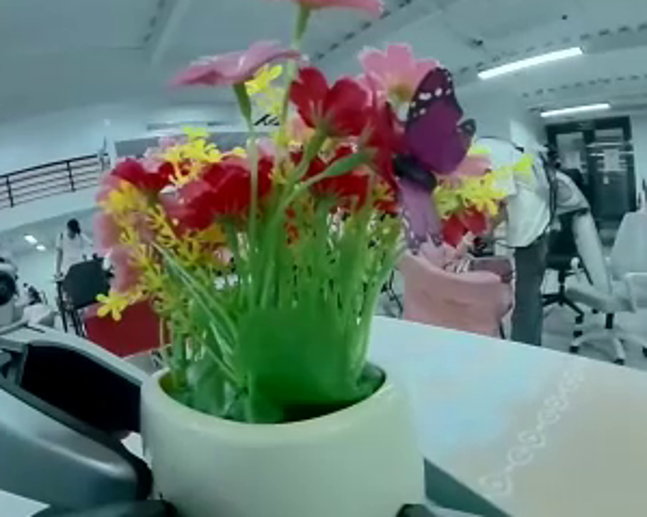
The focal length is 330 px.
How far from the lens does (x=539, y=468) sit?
0.132 m

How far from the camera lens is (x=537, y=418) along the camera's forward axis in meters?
0.174

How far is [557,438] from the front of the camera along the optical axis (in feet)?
0.500

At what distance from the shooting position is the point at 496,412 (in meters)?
0.189

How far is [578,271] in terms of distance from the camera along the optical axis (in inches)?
71.55

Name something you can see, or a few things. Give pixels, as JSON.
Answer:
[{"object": "pot", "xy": [284, 502]}]

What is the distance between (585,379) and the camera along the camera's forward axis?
0.208 meters

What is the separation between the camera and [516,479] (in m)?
0.128

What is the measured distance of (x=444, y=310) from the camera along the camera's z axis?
1.510 meters
